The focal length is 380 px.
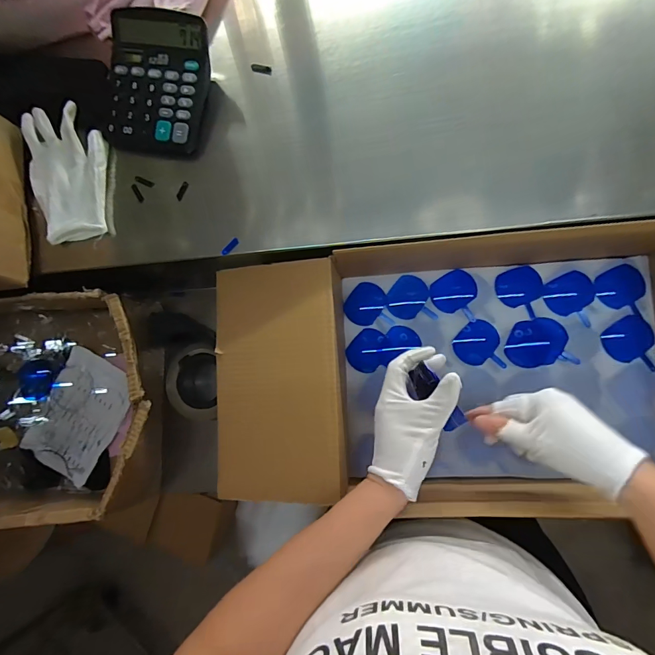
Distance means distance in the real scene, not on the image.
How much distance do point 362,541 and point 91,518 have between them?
0.301m

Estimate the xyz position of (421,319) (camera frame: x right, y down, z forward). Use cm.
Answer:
(12.6, -1.0, 51.8)

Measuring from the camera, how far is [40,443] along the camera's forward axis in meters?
0.560

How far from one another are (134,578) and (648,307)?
156.3 centimetres

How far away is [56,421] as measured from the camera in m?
0.574

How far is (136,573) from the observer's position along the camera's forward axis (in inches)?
49.74

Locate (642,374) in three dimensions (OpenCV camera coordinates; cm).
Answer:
(38.6, 5.7, 47.1)

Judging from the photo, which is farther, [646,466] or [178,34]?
[178,34]

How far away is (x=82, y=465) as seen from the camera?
1.840 ft

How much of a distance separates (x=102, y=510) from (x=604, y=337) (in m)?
0.630

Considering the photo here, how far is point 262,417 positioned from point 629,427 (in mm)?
438

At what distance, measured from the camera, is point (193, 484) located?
58.5 cm

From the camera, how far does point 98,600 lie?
1257mm

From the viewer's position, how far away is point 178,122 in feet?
1.460

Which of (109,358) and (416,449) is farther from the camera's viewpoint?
(109,358)

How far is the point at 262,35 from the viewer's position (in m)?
0.745

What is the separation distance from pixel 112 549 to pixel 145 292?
988mm

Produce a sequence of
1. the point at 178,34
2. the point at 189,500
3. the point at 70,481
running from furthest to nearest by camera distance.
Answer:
the point at 189,500 > the point at 70,481 > the point at 178,34

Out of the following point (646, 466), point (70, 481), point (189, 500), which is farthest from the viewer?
point (189, 500)

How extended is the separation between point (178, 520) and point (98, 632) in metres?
0.810

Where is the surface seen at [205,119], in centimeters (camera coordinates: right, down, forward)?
(-14.9, -25.2, 46.7)

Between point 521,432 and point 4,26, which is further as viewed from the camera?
point 4,26

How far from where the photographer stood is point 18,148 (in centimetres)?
47.7
